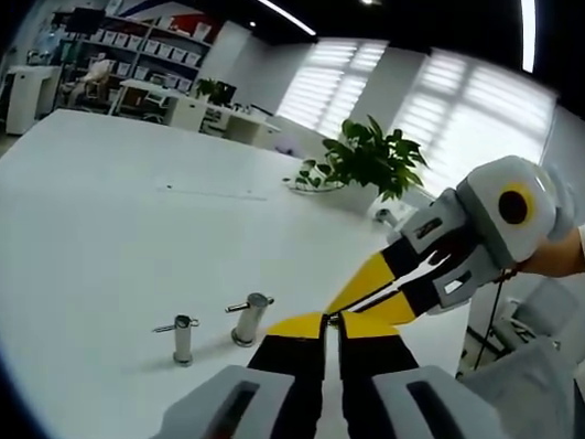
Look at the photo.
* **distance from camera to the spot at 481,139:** 66.8 inches.
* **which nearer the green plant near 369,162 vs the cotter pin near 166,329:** The cotter pin.
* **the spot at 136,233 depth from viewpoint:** 11.1 inches.
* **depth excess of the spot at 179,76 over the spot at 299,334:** 144.2 inches.
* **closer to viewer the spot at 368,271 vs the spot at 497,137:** The spot at 368,271.
